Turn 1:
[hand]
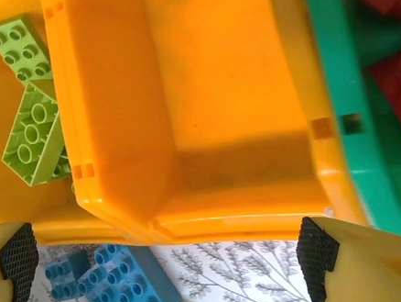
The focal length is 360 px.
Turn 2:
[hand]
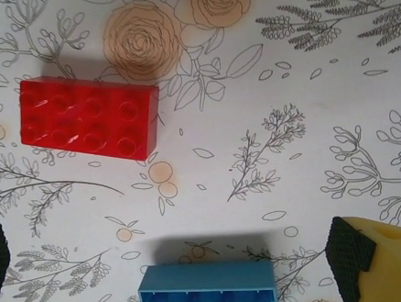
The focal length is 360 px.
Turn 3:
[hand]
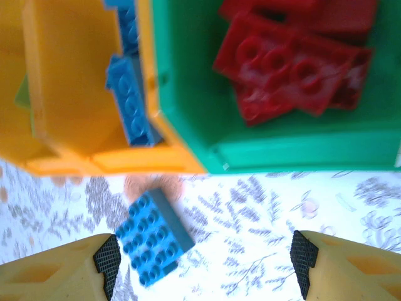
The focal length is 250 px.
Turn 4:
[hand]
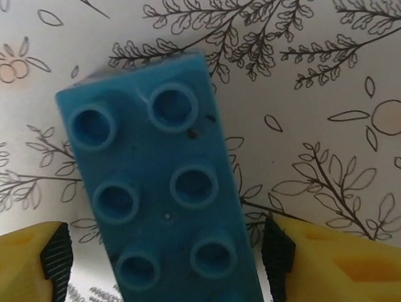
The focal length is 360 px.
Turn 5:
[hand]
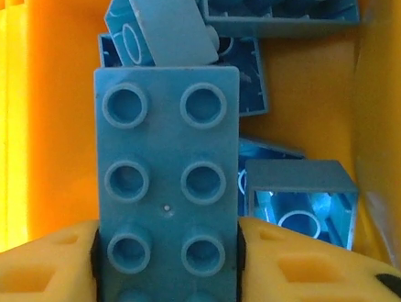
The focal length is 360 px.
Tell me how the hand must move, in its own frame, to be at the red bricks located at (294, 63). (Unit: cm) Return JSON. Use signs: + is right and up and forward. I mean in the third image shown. {"right_cm": 4.5, "up_cm": 6.0, "forward_cm": 5.9}
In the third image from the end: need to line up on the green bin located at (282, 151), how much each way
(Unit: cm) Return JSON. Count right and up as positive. {"right_cm": 4.2, "up_cm": 1.5}
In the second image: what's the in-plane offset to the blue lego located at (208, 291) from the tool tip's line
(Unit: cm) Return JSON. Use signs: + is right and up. {"right_cm": 2.1, "up_cm": -8.5}
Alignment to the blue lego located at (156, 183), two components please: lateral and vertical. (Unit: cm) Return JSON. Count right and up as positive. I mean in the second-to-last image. {"right_cm": -0.3, "up_cm": 2.5}
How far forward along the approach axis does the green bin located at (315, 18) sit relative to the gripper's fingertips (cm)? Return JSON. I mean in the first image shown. {"answer_cm": 5.4}
